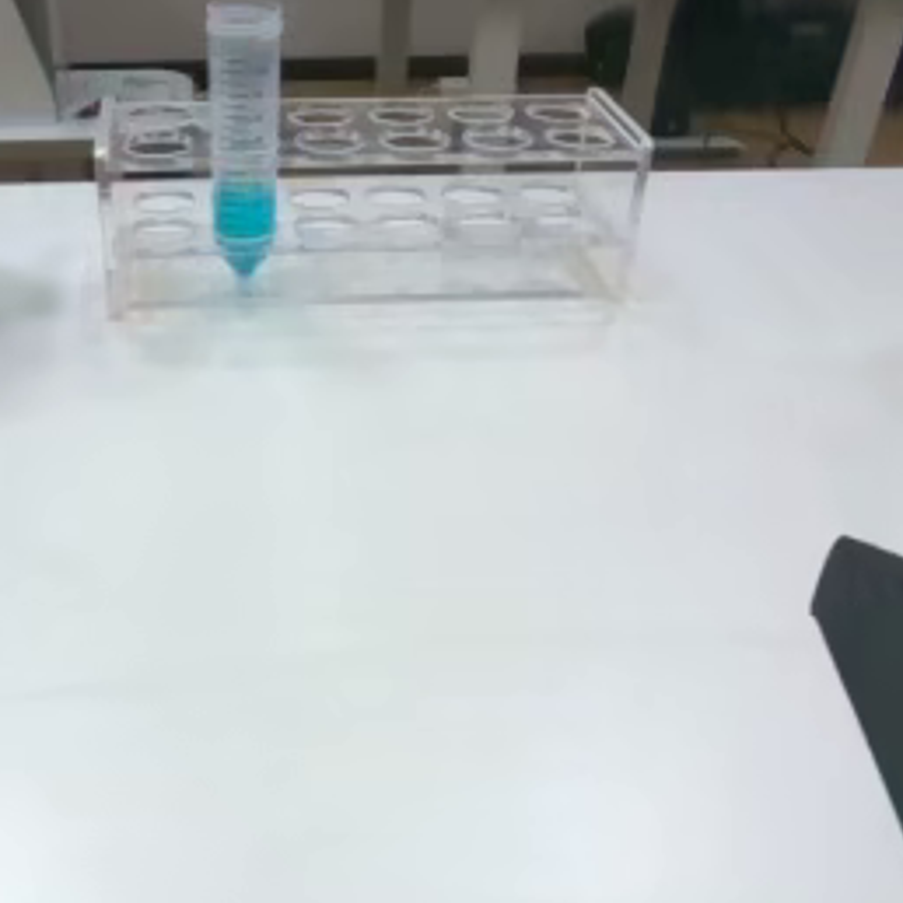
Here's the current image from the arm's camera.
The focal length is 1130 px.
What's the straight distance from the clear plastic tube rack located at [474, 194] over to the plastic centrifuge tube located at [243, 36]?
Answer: About 18.7 cm.
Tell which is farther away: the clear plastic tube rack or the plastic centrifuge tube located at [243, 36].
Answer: The clear plastic tube rack.
